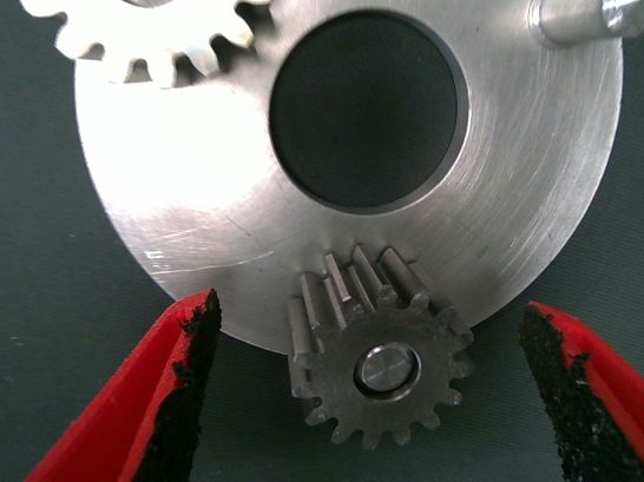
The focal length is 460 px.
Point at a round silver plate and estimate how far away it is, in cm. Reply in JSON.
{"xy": [198, 196], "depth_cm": 11.1}
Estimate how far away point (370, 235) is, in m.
0.122
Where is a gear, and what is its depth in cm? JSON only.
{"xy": [376, 357], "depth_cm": 10.1}
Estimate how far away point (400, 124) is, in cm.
12.2
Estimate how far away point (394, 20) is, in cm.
11.3
